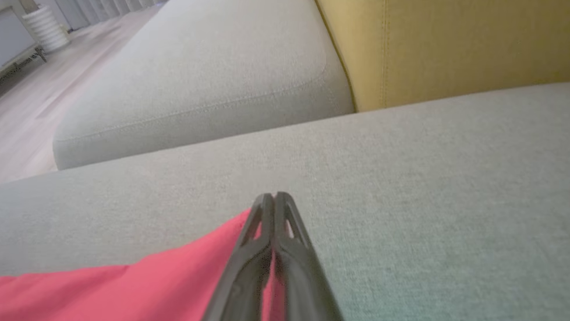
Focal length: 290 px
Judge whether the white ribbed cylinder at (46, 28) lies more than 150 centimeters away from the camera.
yes

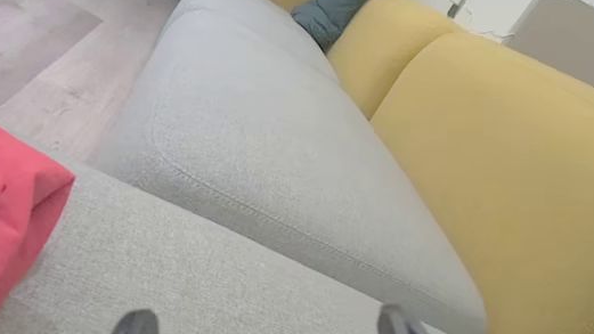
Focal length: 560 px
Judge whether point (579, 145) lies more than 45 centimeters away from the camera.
yes

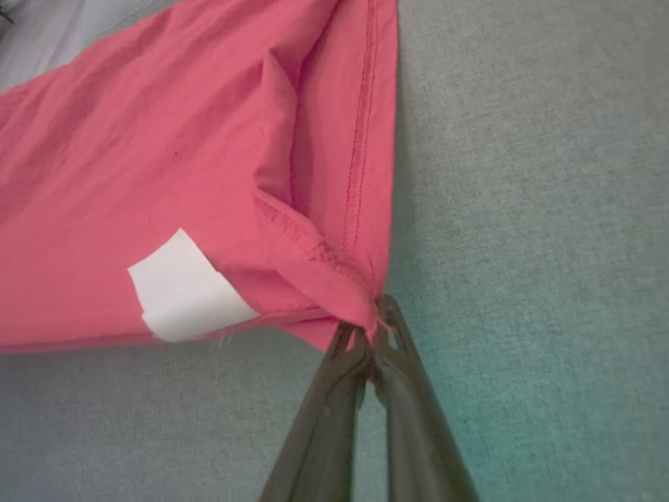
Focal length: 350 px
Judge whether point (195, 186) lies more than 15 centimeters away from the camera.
yes

